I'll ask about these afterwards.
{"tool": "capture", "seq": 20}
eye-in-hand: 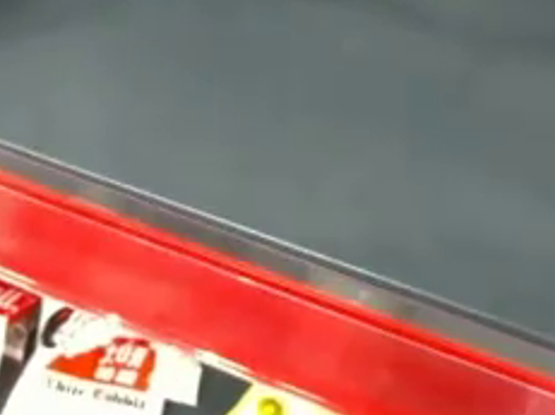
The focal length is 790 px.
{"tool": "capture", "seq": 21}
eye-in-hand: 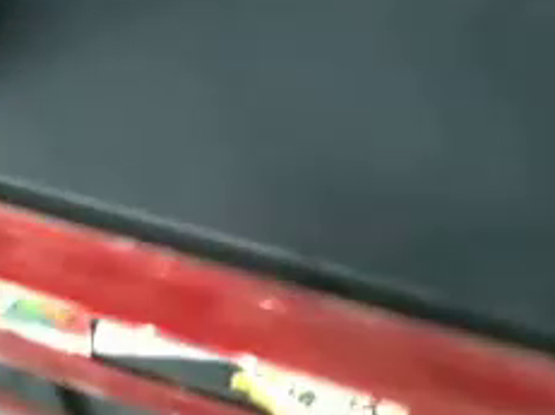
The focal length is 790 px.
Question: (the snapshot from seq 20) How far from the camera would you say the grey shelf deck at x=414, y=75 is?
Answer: 31.3 cm

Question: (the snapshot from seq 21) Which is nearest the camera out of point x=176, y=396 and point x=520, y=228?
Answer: point x=520, y=228

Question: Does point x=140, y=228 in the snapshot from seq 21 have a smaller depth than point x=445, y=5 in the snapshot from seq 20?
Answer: yep

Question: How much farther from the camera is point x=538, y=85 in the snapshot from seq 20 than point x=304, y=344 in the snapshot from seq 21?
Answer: 4.9 cm

